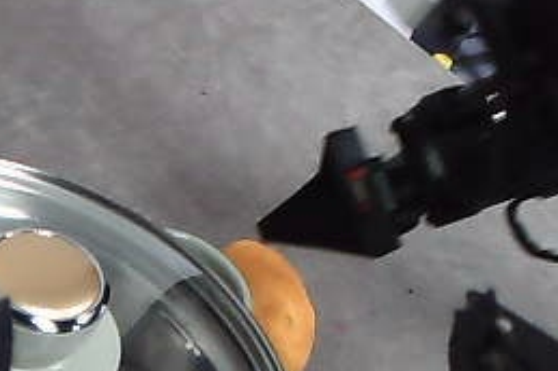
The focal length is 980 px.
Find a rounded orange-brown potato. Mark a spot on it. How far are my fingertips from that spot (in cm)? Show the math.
Where the fingertips would meet: at (235, 328), depth ~ 13.3 cm
Rounded orange-brown potato: at (285, 311), depth ~ 52.8 cm
Forward = object depth - fingertip depth = 52.8 - 13.3 = 39.5 cm
Right of the fingertips ~ 2.7 cm
Down from the fingertips ~ 7.1 cm
Straight-line distance = sqrt(forward**2 + right**2 + down**2) = sqrt(39.5**2 + 2.7**2 + 7.1**2) = 40.2 cm
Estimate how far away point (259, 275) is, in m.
0.542
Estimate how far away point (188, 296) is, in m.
0.433
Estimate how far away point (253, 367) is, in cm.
41.0
